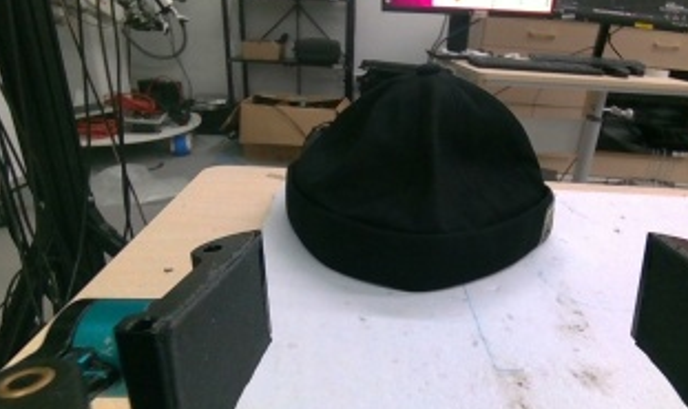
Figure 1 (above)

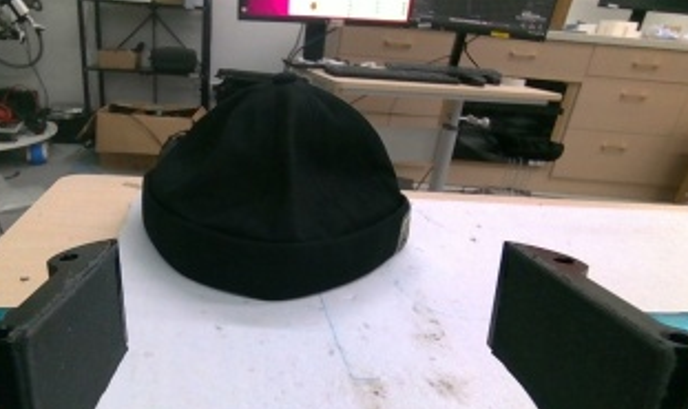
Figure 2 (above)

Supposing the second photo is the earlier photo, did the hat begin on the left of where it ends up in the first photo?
Yes
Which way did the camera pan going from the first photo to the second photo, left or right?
Right
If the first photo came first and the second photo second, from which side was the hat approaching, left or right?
Right
